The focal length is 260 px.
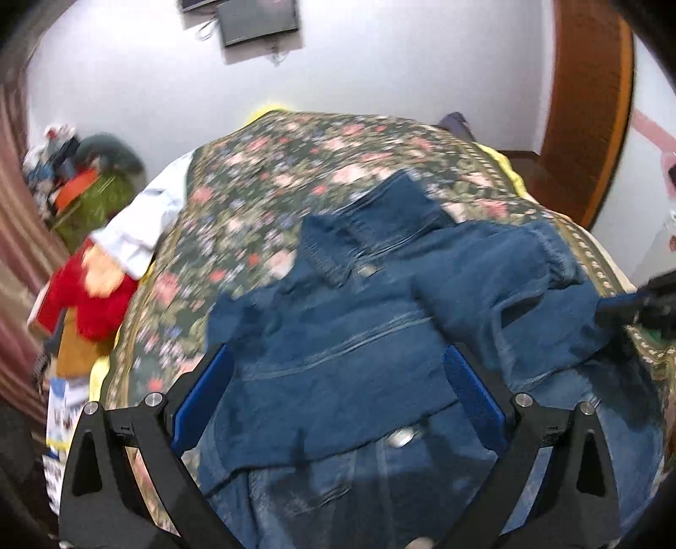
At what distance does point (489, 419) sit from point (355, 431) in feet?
0.567

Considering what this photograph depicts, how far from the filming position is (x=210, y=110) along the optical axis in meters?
1.108

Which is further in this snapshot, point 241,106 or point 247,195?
point 241,106

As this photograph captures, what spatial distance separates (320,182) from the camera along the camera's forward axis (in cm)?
40.8

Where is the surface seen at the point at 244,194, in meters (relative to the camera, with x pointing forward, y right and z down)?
(0.513, -0.203, -0.166)

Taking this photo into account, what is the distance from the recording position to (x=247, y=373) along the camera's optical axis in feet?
0.873

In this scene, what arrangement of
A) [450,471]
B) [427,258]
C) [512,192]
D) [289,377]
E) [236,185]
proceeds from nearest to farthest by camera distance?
[450,471]
[289,377]
[427,258]
[512,192]
[236,185]

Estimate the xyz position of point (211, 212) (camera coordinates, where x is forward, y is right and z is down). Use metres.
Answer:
(0.476, -0.262, -0.122)

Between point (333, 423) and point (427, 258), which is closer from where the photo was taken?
point (333, 423)

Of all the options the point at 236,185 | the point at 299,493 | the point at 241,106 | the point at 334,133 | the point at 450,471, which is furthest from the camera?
the point at 241,106

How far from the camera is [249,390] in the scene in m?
0.253

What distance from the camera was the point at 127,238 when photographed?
0.440 meters

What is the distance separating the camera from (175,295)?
1.118ft

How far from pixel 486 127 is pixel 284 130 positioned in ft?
5.367

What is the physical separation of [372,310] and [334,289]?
0.064 meters

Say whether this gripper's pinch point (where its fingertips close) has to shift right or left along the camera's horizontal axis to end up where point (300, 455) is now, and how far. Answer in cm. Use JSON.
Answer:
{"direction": "left", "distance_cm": 3.8}

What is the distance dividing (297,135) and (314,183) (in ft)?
1.025

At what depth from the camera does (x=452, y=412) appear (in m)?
0.180

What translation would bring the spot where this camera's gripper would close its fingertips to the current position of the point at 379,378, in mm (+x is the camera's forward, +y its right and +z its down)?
(95, 37, 64)

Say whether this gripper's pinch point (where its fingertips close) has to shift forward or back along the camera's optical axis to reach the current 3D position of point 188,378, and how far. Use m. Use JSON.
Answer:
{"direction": "back", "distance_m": 0.053}

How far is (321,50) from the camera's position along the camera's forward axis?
100.3 cm

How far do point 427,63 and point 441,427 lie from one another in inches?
67.45

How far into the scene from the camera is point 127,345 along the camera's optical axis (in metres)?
0.252

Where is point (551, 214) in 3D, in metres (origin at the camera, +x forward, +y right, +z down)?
(0.310, 0.344, -0.094)

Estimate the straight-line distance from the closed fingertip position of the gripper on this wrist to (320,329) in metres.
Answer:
0.166

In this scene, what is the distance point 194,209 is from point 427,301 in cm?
49.6

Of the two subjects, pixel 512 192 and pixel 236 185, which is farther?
pixel 236 185
